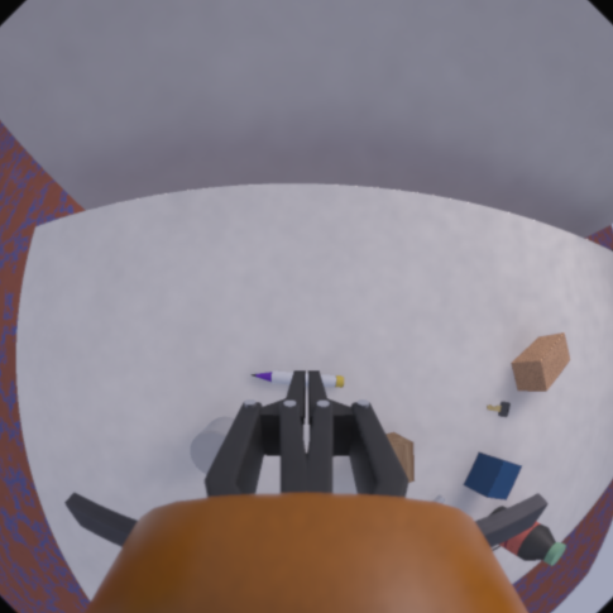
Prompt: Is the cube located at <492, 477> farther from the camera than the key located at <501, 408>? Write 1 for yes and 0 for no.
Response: 0

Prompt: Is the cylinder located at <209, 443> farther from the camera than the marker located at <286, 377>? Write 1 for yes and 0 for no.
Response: 0

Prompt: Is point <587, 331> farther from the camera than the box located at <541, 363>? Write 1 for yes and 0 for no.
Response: 1

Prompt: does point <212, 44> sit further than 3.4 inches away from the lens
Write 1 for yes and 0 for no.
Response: 1

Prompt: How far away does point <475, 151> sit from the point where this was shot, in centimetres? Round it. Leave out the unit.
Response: 32

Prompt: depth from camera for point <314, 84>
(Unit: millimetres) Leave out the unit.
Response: 227

